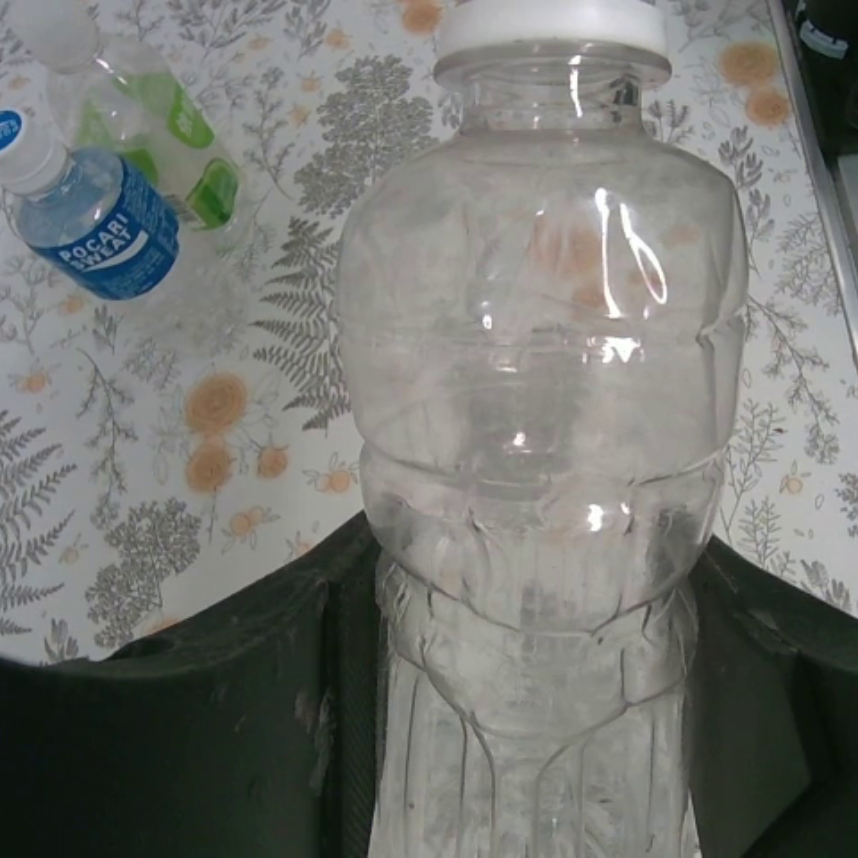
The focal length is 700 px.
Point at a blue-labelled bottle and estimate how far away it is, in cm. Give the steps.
Position in the image: (88, 213)
Endpoints: (69, 277), (145, 180)
Apparent span = sqrt((145 - 69)^2 + (277 - 180)^2) = 123 px
Actual span ≈ 6.2 cm
Depth = focal length * actual span / apparent span = 700 * 6.2 / 123 = 35.3 cm
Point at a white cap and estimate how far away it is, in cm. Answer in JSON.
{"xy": [13, 147], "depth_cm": 29.9}
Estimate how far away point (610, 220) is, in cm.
8.6
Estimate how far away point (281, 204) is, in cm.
47.3
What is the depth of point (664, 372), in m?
0.085
